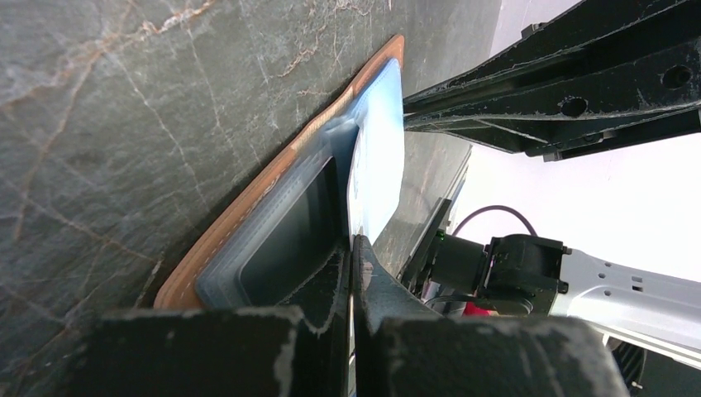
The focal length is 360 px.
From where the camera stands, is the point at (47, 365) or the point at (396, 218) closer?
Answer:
point at (47, 365)
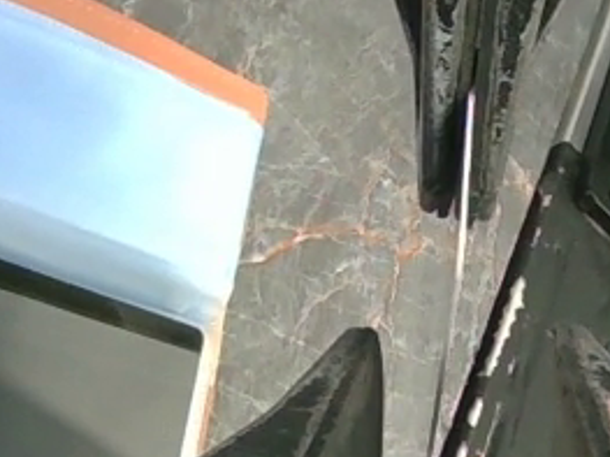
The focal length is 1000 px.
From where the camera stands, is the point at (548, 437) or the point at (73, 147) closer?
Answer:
point at (73, 147)
